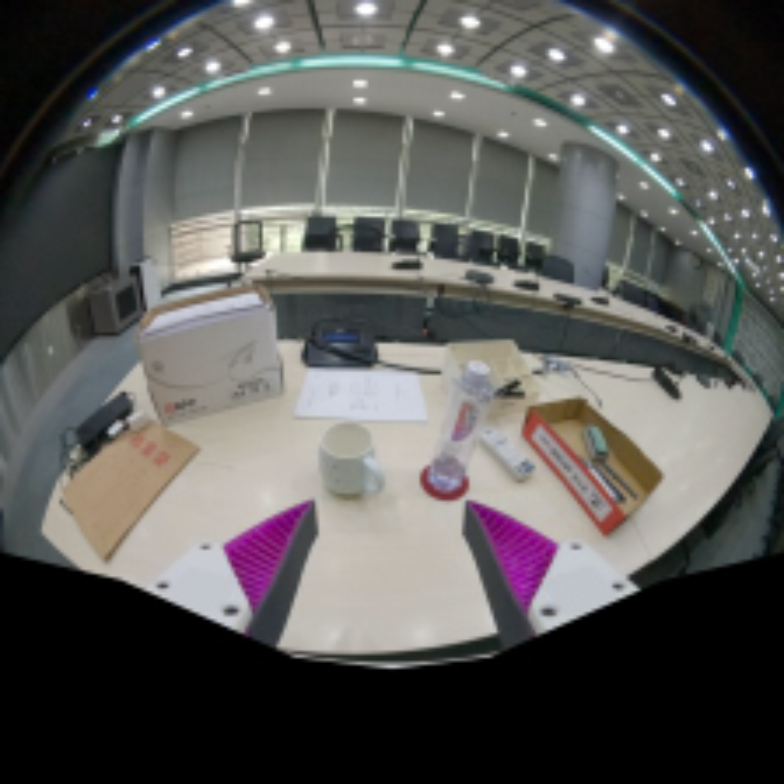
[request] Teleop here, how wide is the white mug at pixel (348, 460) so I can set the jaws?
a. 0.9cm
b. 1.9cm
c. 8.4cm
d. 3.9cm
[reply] c. 8.4cm
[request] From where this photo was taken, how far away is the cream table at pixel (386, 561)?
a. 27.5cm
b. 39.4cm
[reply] b. 39.4cm
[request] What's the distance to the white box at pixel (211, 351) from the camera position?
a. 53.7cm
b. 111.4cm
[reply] a. 53.7cm
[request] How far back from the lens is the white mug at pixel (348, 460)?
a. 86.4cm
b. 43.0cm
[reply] b. 43.0cm
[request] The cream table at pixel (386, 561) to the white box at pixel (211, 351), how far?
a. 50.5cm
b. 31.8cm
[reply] a. 50.5cm
